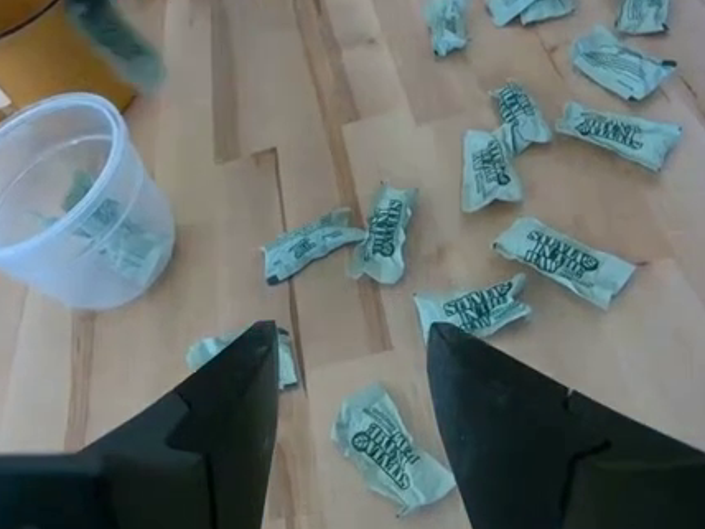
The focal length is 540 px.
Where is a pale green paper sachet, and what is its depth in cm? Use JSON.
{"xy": [639, 139], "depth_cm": 26.4}
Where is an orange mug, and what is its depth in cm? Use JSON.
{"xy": [14, 38], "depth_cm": 33.9}
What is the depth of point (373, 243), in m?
0.28
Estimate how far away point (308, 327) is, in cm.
26.9
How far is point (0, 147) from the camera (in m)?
0.29
